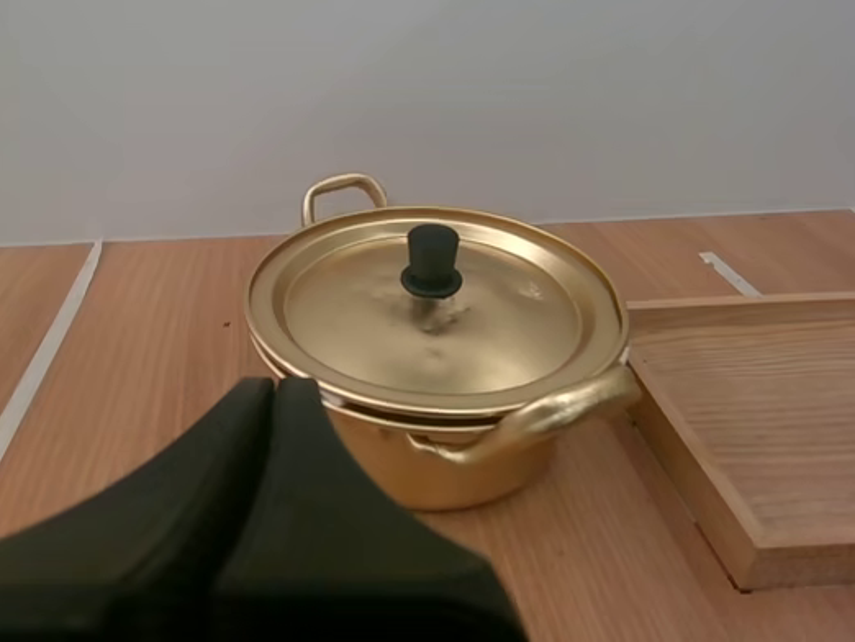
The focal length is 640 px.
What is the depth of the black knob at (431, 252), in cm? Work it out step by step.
Physical span ≈ 3.2 cm
Opposite edges: (431, 225), (431, 297)
Span in the image = 297 - 225 = 72 px
Depth = focal length · physical span / span in the image = 640 · 3.2 / 72 = 28.4 cm
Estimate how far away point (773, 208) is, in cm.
52.2
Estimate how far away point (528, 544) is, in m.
0.261
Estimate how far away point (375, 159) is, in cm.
47.8
